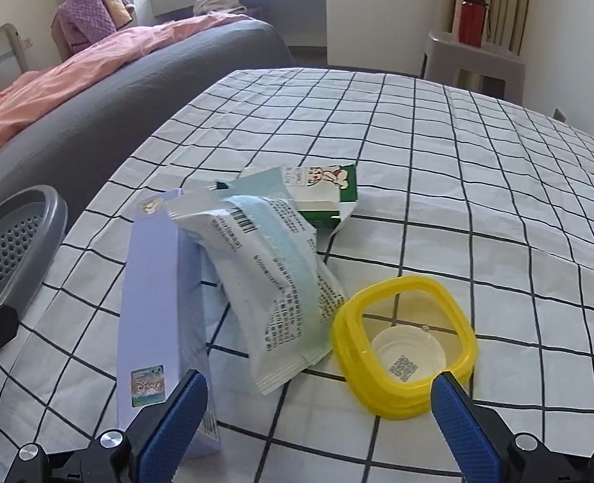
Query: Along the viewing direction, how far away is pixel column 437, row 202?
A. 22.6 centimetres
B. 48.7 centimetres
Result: A.
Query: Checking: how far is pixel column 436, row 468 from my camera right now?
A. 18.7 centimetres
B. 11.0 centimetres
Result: B.
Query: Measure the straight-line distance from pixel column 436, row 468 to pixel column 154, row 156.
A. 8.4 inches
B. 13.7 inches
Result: B.
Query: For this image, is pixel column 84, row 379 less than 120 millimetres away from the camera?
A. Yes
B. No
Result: B.
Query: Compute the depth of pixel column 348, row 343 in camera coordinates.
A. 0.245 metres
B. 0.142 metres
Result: B.
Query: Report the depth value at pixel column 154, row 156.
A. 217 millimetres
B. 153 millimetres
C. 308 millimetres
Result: C.
